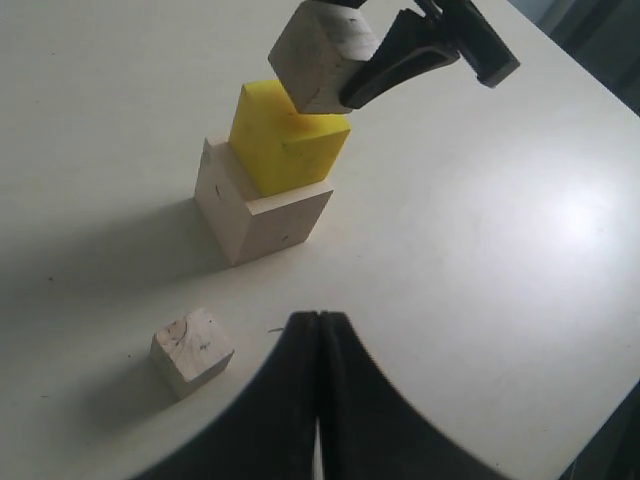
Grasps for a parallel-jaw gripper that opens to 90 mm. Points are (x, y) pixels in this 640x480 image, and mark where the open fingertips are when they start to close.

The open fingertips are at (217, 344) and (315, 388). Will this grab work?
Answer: No

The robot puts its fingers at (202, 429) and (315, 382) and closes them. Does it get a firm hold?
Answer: No

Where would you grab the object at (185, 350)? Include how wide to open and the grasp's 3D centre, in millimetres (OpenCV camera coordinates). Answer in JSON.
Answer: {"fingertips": [[124, 378], [246, 340]], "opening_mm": 87, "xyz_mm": [-92, 100, 353]}

